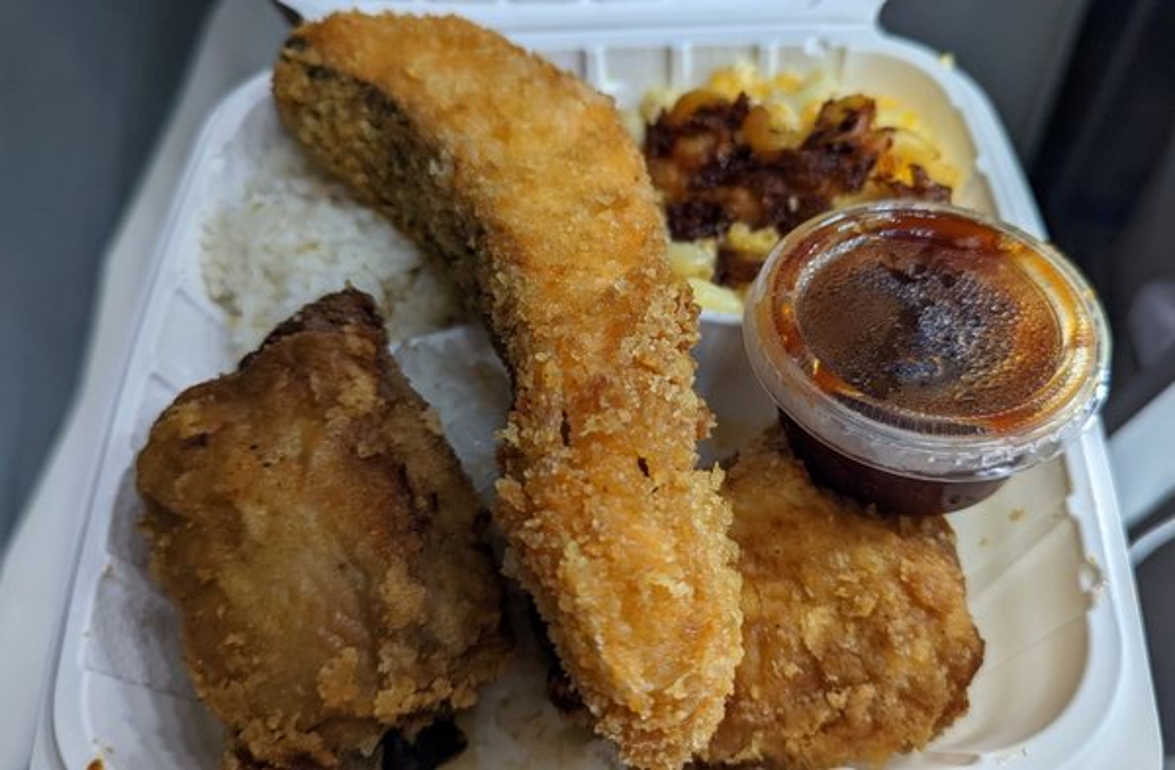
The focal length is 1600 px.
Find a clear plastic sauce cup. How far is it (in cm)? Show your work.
Pixel: (925, 351)
Endpoints: (745, 320), (1105, 383)
Apparent size = √((1105 − 745)² + (383 − 320)²) = 365 px
Real size ≈ 7.0 cm
Depth = focal length × real size ÷ apparent size = 1600 × 7.0 ÷ 365 = 30.7 cm
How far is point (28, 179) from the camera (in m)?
0.396
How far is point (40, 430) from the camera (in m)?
0.403
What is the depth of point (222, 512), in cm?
29.5
